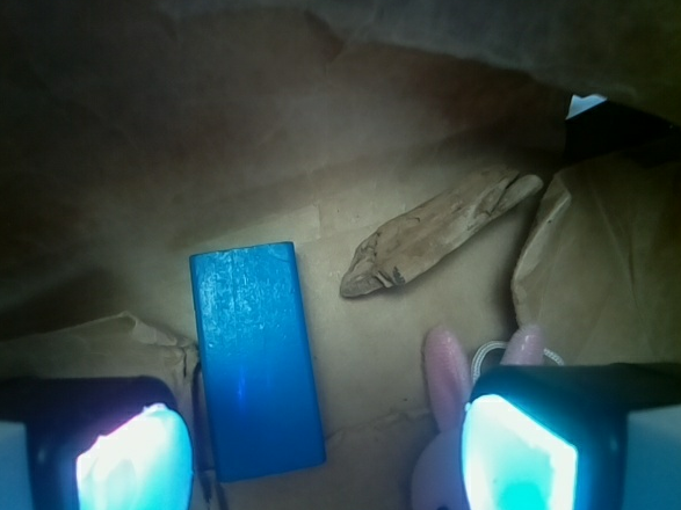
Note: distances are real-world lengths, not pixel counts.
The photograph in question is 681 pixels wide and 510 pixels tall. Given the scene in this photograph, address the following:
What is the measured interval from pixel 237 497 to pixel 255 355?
1.75 inches

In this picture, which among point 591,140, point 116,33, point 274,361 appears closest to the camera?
point 116,33

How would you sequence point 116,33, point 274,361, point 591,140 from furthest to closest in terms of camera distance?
point 591,140 → point 274,361 → point 116,33

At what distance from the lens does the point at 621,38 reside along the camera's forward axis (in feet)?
0.226

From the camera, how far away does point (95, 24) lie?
6.4cm

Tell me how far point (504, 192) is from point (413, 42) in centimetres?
5.1

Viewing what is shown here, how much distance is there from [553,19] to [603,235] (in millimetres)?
84

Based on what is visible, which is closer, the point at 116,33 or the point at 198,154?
the point at 116,33

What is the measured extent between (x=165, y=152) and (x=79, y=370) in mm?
68

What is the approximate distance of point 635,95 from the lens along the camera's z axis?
7.9cm

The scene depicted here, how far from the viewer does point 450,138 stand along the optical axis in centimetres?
12.6

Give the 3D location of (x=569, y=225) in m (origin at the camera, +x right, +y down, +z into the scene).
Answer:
(0.075, -0.010, 0.128)

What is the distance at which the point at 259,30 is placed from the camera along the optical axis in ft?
0.269

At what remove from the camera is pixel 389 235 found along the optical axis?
11.6 cm

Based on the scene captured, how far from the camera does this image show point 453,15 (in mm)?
76

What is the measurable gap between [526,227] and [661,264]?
4.8 cm

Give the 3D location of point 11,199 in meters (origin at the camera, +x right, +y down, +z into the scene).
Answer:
(-0.080, -0.014, 0.084)

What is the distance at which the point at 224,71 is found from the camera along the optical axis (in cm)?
8.8

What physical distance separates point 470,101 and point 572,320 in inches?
3.06

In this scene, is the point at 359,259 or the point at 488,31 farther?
the point at 359,259

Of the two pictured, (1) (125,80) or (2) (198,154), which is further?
(2) (198,154)

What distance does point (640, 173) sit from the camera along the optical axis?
121mm

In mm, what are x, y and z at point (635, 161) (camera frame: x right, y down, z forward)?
(94, -30, 121)
